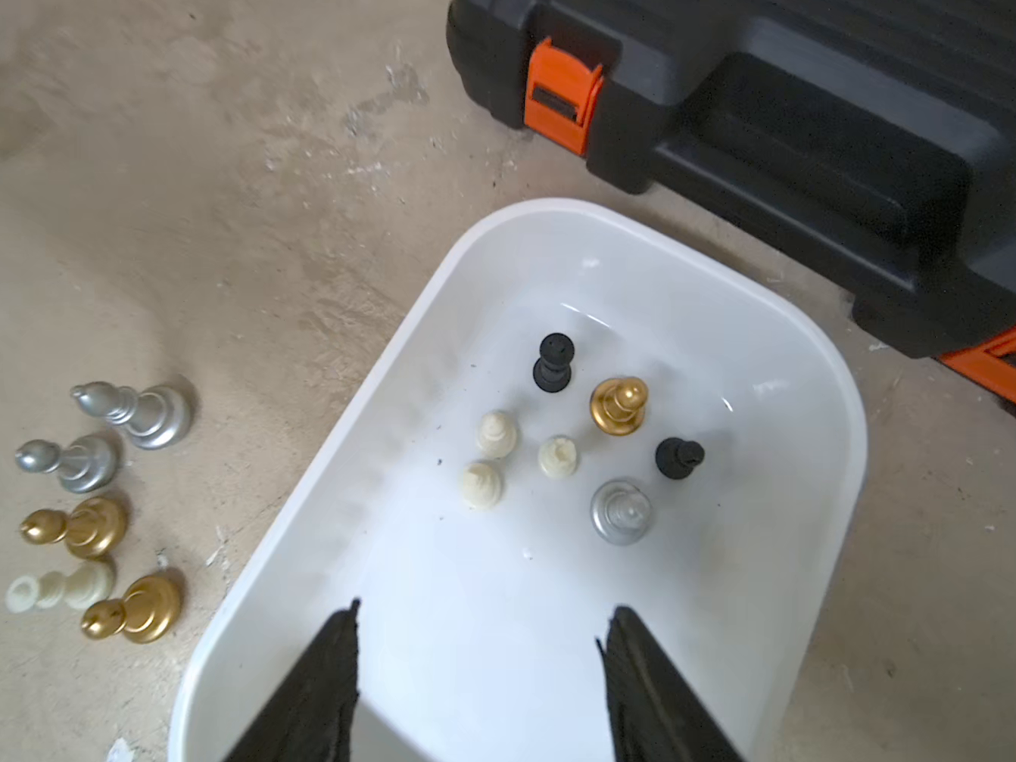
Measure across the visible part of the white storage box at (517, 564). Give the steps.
Physical span: about 16.5 cm
Endpoints: (310, 467), (790, 694)
Span in pixels = sqrt((790 - 310)^2 + (694 - 467)^2) = 531 px
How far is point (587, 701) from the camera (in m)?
0.210
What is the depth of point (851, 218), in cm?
22.6
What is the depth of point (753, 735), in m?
0.150
